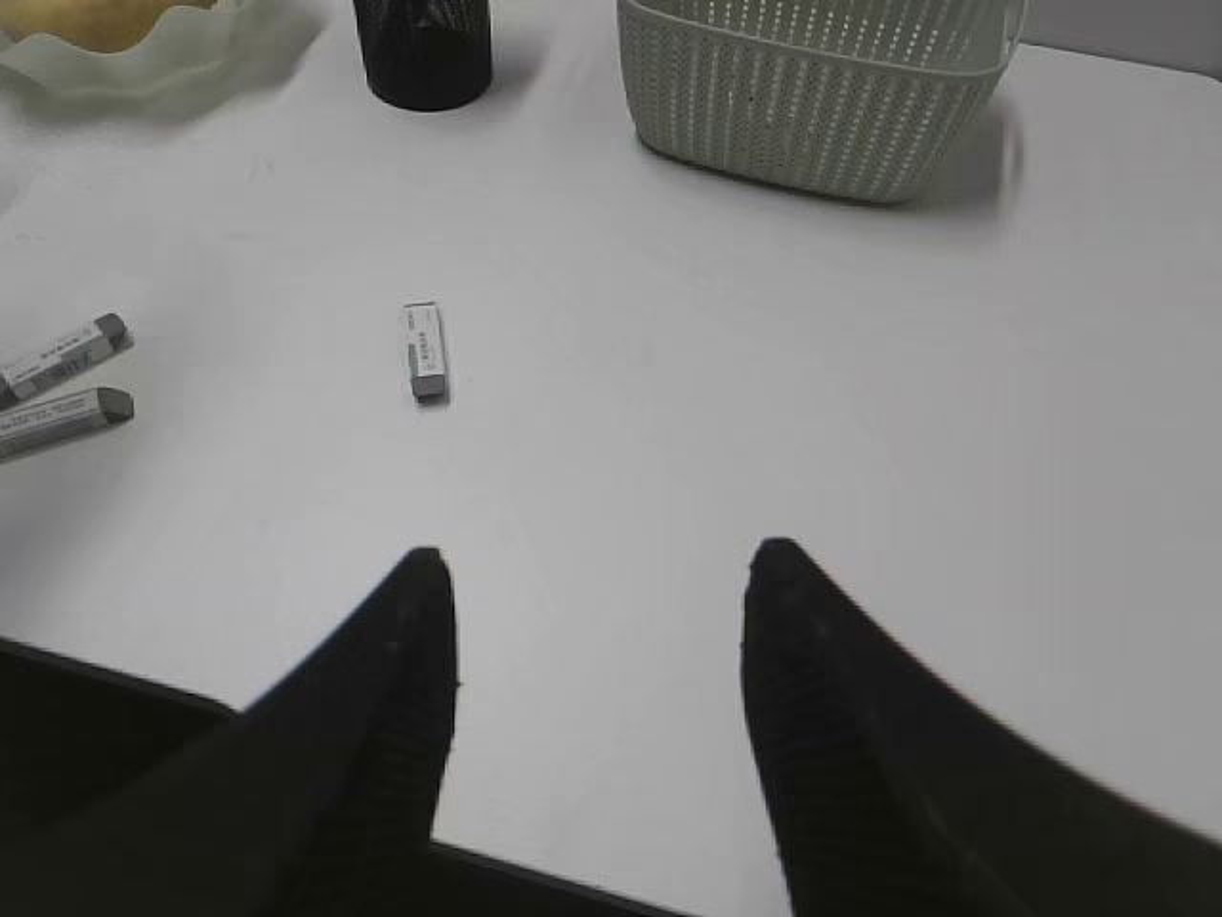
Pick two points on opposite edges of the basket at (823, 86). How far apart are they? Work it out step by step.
Actual size ≈ 18.2 cm
Edge pixels: (627, 101), (990, 101)
Apparent size = 990 − 627 = 363 px
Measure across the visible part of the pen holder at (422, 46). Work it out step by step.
Actual size ≈ 7.3 cm
Edge pixels: (363, 56), (491, 56)
Apparent size = 491 − 363 = 128 px
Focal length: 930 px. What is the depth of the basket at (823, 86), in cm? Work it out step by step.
Distance from the camera = focal length × actual size ÷ apparent size = 930 × 18.2 ÷ 363 = 46.6 cm
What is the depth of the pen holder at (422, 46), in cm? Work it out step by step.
Distance from the camera = focal length × actual size ÷ apparent size = 930 × 7.3 ÷ 128 = 53.0 cm
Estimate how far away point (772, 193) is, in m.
0.51
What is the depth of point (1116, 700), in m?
0.34
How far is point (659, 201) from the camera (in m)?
0.50
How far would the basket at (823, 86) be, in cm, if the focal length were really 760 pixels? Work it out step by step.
Distance from the camera = focal length × actual size ÷ apparent size = 760 × 18.2 ÷ 363 = 38.1 cm
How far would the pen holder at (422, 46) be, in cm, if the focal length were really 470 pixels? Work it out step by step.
Distance from the camera = focal length × actual size ÷ apparent size = 470 × 7.3 ÷ 128 = 26.8 cm
